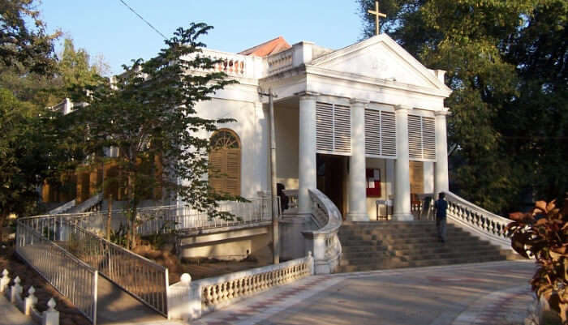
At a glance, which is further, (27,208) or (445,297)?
(27,208)

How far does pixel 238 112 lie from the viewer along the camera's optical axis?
17.7 metres

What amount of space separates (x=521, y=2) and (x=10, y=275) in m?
20.1

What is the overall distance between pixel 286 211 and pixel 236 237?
5.62 feet

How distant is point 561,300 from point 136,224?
9529mm

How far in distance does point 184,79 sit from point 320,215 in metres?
5.77

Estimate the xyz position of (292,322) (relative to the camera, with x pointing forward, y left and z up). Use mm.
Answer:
(8516, -127, -2391)

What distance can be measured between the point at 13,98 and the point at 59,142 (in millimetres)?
4874

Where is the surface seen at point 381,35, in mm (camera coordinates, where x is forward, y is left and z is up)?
(18594, -3194, 4161)

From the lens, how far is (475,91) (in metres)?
22.0

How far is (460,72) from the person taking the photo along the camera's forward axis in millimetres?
22250

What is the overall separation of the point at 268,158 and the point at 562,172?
11944 millimetres

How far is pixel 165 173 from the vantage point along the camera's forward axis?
1262 centimetres

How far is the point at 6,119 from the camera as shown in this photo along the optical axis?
1493 cm

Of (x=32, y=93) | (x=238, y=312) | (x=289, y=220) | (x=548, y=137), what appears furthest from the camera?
(x=32, y=93)

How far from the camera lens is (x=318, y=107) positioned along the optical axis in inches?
671

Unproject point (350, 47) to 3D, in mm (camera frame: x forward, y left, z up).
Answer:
(17688, -2055, 3580)

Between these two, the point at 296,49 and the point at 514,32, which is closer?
the point at 296,49

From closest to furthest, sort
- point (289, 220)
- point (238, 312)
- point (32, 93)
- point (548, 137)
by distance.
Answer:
point (238, 312), point (289, 220), point (548, 137), point (32, 93)

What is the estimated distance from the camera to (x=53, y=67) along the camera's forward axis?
13328 millimetres

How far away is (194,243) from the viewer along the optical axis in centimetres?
1579

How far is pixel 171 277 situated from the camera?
1173 cm

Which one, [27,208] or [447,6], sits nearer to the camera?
[27,208]
